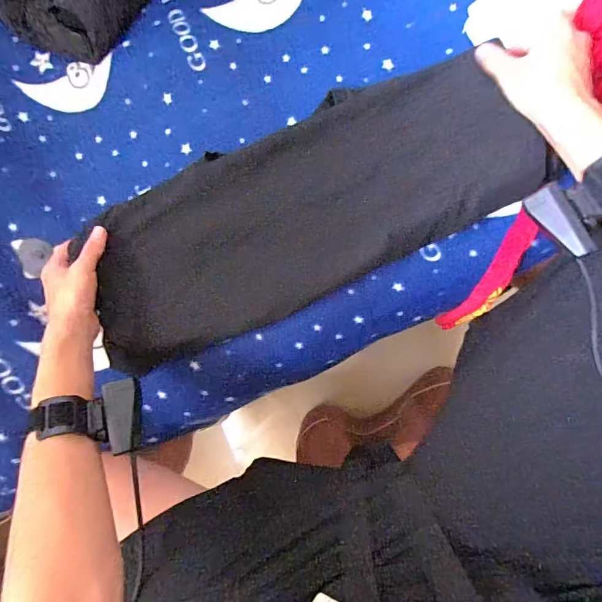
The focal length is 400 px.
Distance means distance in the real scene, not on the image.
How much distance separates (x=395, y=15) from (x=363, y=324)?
39.2cm

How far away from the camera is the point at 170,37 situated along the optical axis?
538 mm

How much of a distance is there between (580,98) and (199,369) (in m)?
0.48

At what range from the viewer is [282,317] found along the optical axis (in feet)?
1.61

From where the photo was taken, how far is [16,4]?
577mm

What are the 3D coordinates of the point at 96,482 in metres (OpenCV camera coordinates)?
(-0.179, 0.159, 0.353)

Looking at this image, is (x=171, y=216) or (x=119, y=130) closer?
(x=171, y=216)

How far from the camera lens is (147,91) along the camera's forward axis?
540mm

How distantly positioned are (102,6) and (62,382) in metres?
0.49

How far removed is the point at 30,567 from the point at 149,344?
0.807 ft

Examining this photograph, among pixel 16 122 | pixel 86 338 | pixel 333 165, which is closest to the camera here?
pixel 86 338

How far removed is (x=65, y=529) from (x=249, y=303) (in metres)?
0.28

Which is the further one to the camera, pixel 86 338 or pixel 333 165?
pixel 333 165

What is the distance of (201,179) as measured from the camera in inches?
19.35

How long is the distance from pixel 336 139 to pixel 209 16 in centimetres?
25.1

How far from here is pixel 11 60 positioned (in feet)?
1.85

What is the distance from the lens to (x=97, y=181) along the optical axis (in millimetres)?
546

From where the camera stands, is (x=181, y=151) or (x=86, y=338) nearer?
(x=86, y=338)

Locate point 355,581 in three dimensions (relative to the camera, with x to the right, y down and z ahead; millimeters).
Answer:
(51, 266, 381)

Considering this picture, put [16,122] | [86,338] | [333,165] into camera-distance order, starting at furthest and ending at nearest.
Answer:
[16,122], [333,165], [86,338]

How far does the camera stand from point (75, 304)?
1.380 ft

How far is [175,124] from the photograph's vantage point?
0.54 meters

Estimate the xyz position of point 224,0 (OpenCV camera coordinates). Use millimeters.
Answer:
(-102, -400, 537)
